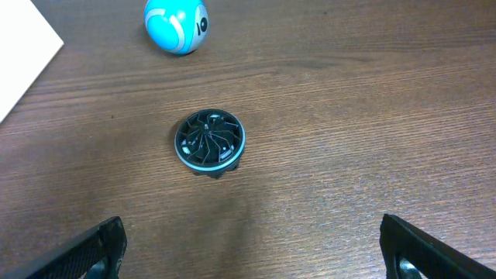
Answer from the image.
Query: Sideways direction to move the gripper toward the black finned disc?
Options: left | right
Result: left
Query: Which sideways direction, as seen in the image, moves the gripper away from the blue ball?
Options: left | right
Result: right
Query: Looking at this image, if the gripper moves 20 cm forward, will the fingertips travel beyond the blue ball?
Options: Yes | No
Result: Yes
